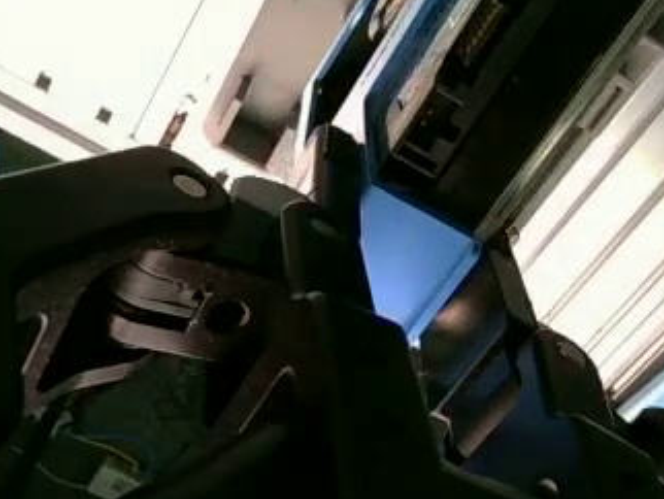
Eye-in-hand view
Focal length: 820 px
### Is the spot at pixel (603, 209) more than 100 centimeters from where the picture was taken? Write 1 for yes and 0 for no.
0

### depth from camera for the spot at pixel (510, 396)
Around 12.0 centimeters

### What distance is there between the spot at pixel (465, 436) and the spot at pixel (662, 446)?
Around 2.9 centimeters

### The spot at pixel (306, 73) is it farther from camera than the spot at pixel (465, 436)? Write 1 for yes and 0 for no.
1

### What's the camera's distance to the spot at pixel (498, 407)?
Around 12.3 centimeters

